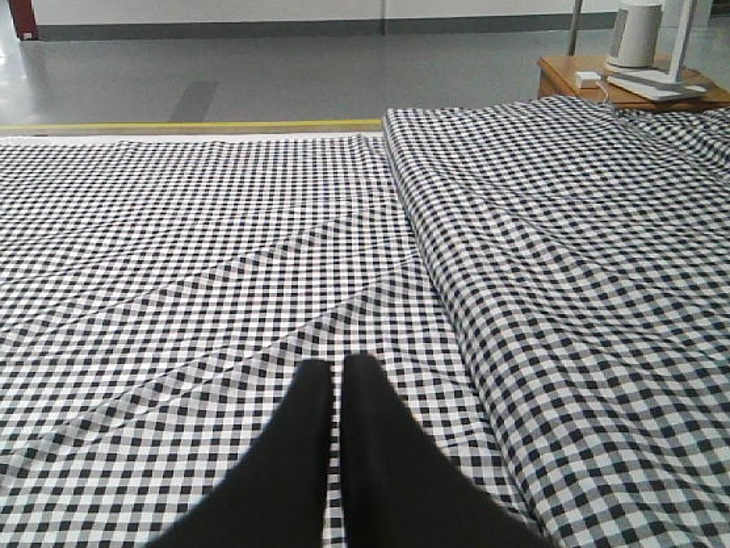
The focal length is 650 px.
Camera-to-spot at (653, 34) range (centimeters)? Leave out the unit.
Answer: 183.6
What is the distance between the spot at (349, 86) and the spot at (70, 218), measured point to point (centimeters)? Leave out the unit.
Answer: 272.7
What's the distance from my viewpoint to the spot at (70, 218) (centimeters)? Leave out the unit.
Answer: 113.4
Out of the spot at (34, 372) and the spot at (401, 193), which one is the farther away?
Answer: spot at (401, 193)
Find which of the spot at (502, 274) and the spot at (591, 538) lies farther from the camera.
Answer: spot at (502, 274)
